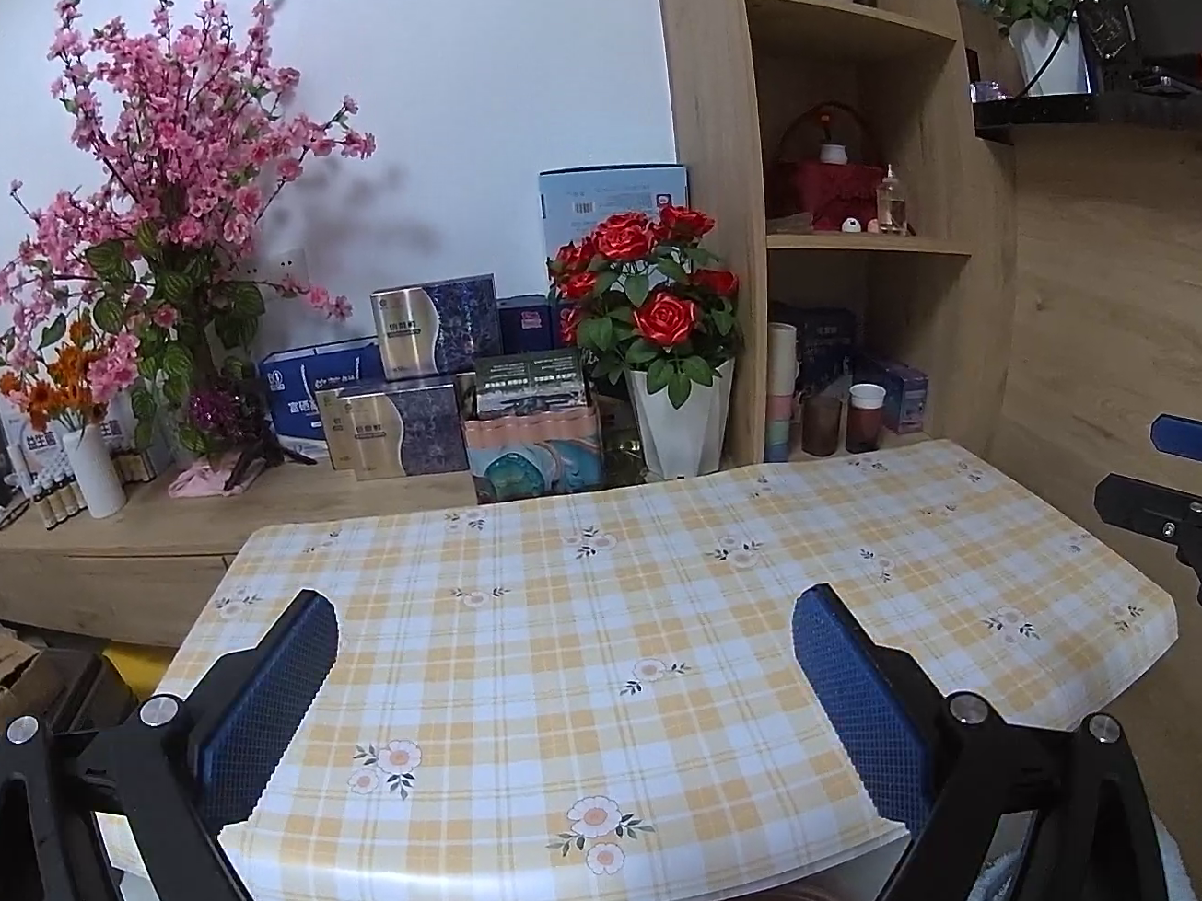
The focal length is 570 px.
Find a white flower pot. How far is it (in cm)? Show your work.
Pixel: (680, 437)
Opposite edges: (639, 426), (726, 417)
Apparent size = √((726 − 639)² + (426 − 417)²) = 87 px
Real size ≈ 13.6 cm
Depth = focal length × real size / apparent size = 570 × 13.6 / 87 = 89.1 cm
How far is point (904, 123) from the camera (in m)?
0.813
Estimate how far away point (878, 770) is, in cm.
6.9
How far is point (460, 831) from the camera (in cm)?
34.1
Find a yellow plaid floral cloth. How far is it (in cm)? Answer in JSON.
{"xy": [566, 716], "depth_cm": 44.8}
